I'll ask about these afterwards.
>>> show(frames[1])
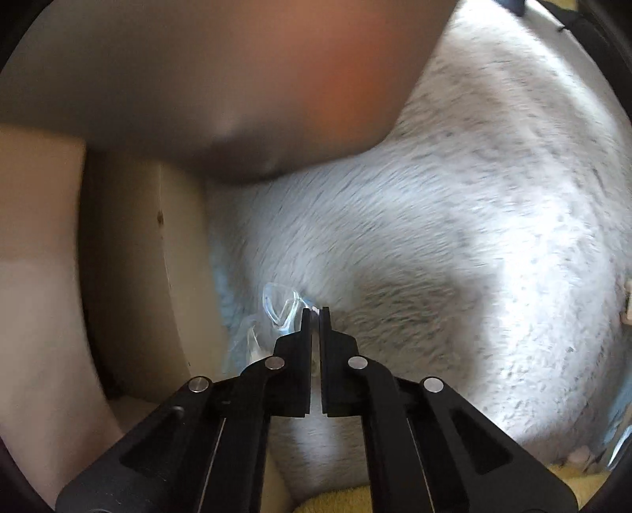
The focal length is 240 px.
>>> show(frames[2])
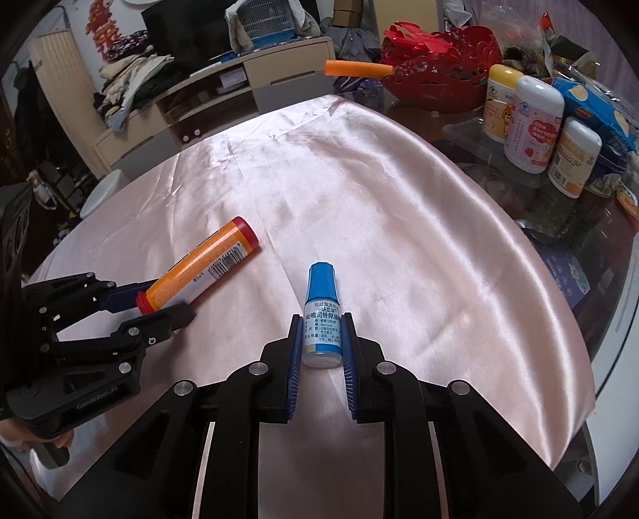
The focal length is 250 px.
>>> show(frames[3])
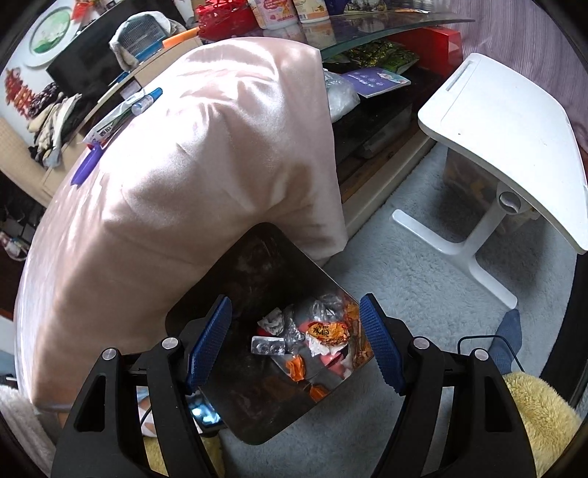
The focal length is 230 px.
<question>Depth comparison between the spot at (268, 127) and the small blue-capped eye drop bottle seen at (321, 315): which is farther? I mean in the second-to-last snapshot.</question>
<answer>The spot at (268, 127).</answer>
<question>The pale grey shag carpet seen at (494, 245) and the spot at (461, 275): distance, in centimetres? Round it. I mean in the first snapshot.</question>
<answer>Around 3 cm.</answer>
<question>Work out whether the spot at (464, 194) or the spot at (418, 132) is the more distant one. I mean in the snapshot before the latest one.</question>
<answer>The spot at (418, 132).</answer>
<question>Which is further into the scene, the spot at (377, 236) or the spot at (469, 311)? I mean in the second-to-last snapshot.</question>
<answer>The spot at (377, 236).</answer>
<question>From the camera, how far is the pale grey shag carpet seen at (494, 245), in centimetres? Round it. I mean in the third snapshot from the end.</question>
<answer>Around 11 cm.</answer>
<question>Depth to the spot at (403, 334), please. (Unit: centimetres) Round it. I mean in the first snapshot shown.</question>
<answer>Around 12 cm.</answer>
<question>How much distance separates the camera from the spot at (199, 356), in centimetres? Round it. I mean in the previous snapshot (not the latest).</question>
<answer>Around 14 cm.</answer>
